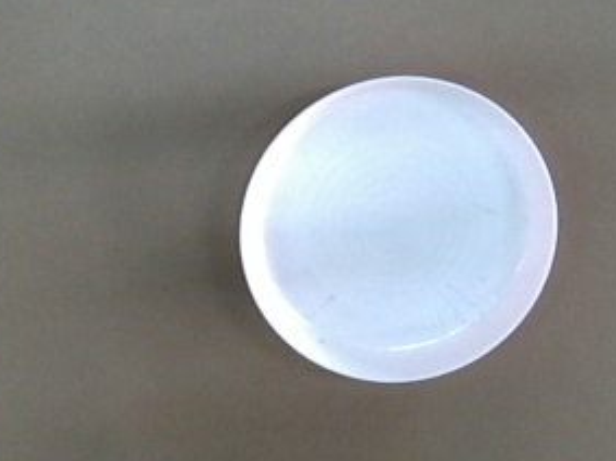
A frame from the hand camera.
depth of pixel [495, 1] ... 0.475 m
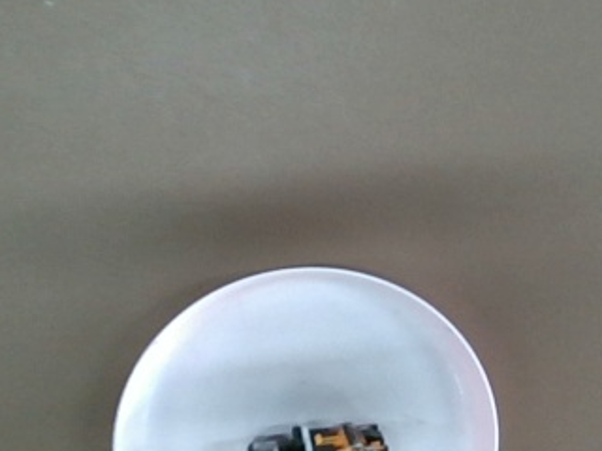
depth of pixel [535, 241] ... 0.350 m
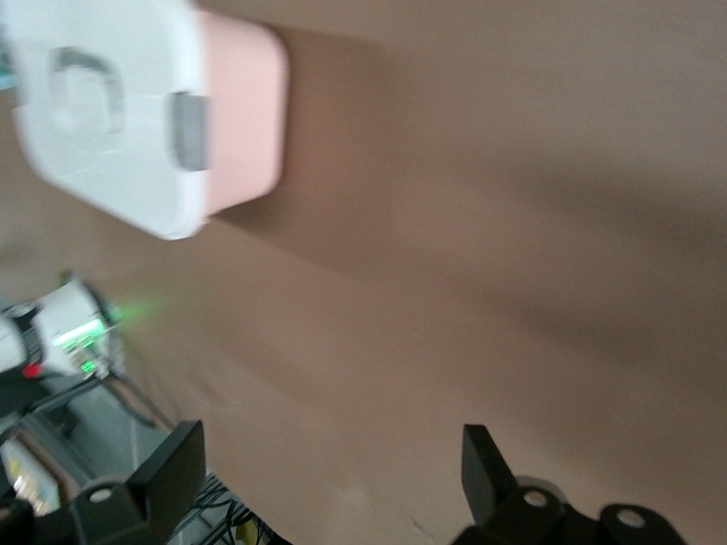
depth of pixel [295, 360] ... 0.627 m
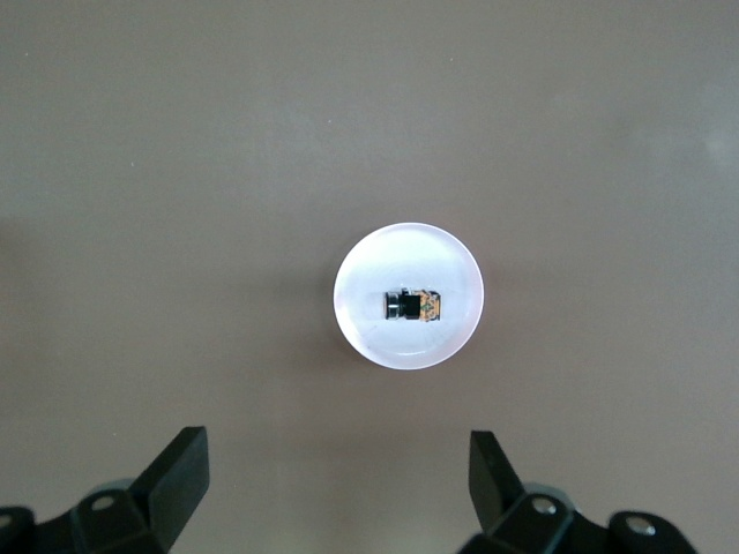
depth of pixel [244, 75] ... 0.520 m
